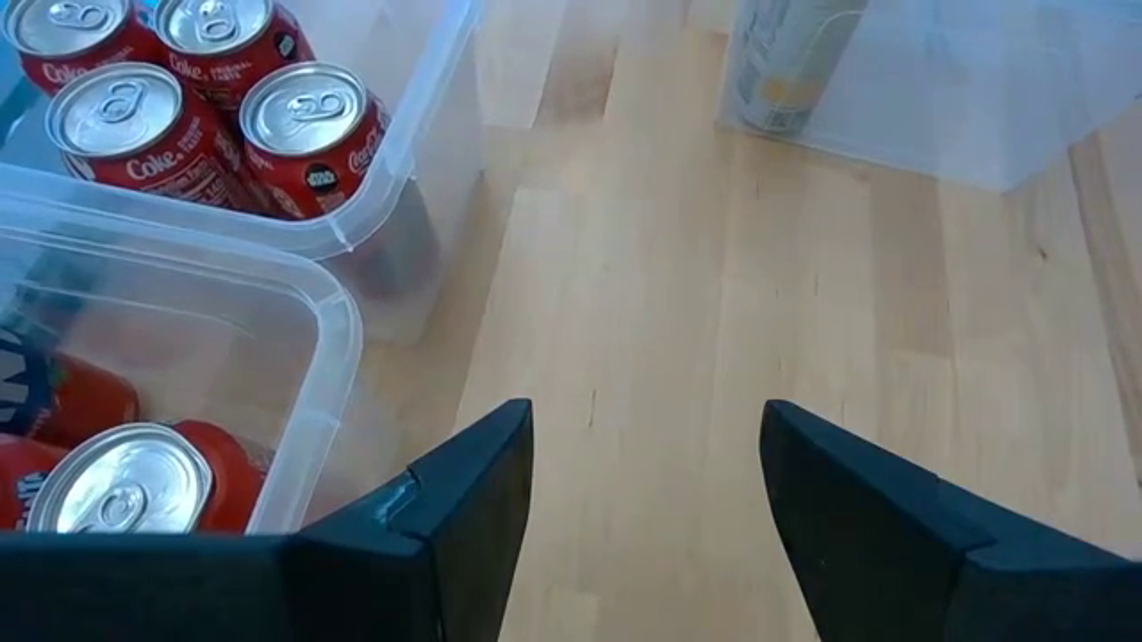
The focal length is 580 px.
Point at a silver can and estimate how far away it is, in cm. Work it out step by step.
Position in the image: (129, 484)
Edge pixels: (47, 477), (213, 477)
Size in pixels = 213 − 47 = 166 px
True size ≈ 5.4 cm
Distance from the camera = focal length × true size / size in pixels = 580 × 5.4 / 166 = 18.9 cm
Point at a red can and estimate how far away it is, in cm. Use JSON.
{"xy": [84, 34], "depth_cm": 26.1}
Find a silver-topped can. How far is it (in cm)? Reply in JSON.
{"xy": [236, 38], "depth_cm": 26.4}
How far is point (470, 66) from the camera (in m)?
0.327
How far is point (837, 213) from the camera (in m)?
0.380
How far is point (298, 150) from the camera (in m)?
0.239
